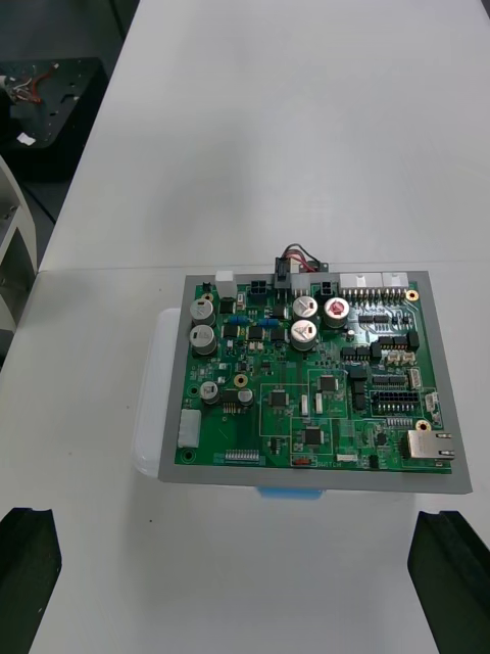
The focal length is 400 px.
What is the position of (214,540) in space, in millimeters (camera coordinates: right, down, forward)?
(-22, 194, 366)

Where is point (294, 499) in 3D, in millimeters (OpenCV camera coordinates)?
(51, 159, 373)

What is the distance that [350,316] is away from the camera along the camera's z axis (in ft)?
0.971

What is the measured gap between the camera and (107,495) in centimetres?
39.1

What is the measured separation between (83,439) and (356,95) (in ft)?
2.206

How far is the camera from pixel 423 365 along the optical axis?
272 mm

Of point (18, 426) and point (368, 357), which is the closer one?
point (368, 357)

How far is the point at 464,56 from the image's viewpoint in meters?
0.690

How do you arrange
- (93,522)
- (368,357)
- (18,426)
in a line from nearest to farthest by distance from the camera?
(368,357) → (93,522) → (18,426)

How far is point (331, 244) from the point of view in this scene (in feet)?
1.691

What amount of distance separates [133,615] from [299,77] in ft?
2.677

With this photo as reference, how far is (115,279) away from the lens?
1.726 feet

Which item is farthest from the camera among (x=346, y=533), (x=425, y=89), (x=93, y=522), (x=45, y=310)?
(x=425, y=89)

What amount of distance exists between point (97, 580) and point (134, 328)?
0.260m

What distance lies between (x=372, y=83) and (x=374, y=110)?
0.254ft

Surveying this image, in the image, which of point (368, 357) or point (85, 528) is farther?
point (85, 528)

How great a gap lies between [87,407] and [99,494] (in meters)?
0.095

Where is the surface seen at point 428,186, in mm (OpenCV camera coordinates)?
(260, -195, 549)

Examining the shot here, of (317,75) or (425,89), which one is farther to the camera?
(317,75)

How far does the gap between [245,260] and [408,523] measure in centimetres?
34.0

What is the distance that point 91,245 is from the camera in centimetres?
56.2

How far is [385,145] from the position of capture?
1.968 ft

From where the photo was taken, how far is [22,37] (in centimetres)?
255.8
